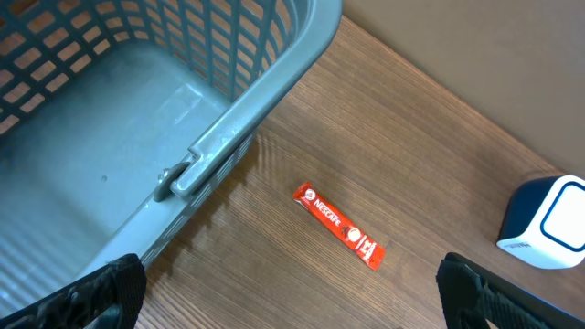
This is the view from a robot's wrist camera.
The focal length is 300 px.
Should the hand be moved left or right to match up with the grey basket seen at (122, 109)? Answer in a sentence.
The lateral correction needed for the grey basket seen at (122, 109) is to the left.
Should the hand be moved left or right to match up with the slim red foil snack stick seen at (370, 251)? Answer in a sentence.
The lateral correction needed for the slim red foil snack stick seen at (370, 251) is to the right.
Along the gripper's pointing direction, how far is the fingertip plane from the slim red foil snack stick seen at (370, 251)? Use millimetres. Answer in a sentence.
Measured along the approach axis, the fingertips are short of the slim red foil snack stick seen at (370, 251) by 253 mm.
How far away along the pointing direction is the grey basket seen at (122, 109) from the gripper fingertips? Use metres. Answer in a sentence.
In the pointing direction, the distance still to close between the jaws and the grey basket seen at (122, 109) is 0.324 m.
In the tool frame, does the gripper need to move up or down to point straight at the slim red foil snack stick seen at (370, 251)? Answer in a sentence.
In the gripper's own frame, the vertical direction toward the slim red foil snack stick seen at (370, 251) is down.
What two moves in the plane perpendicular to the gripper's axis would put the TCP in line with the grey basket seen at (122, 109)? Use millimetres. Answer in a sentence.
In the gripper's frame, pointing the fingers straight at the grey basket seen at (122, 109) calls for a shift of 232 mm to the left and 37 mm down.
